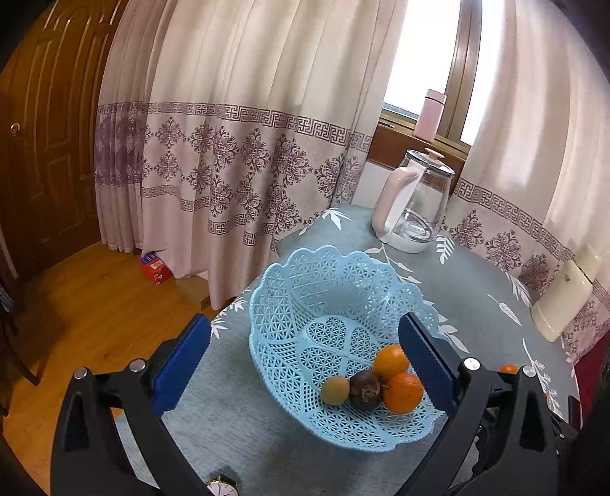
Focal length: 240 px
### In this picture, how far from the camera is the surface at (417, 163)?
It's roughly 14.7 inches from the lens.

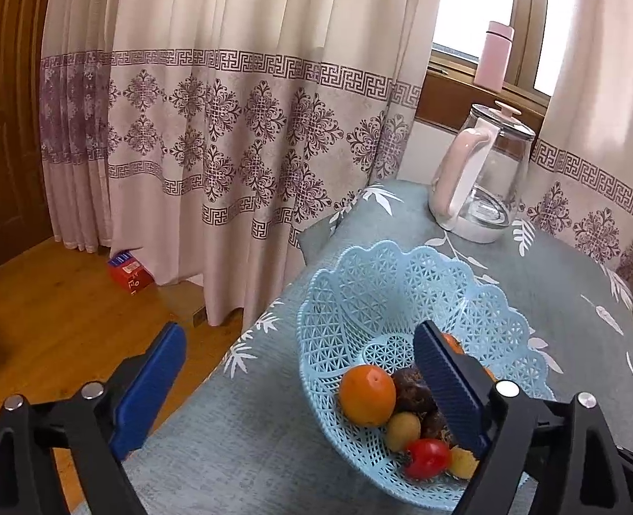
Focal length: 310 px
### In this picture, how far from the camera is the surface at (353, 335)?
It's roughly 9.5 inches from the lens.

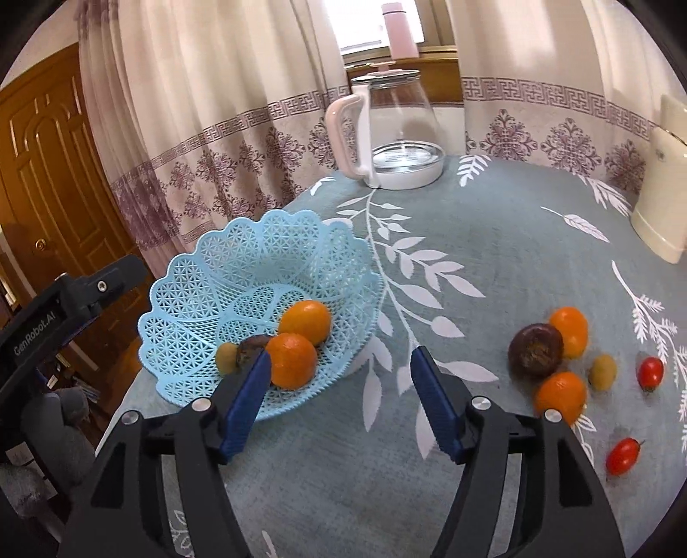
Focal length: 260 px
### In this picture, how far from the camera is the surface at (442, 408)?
It's roughly 3.0 inches from the lens.

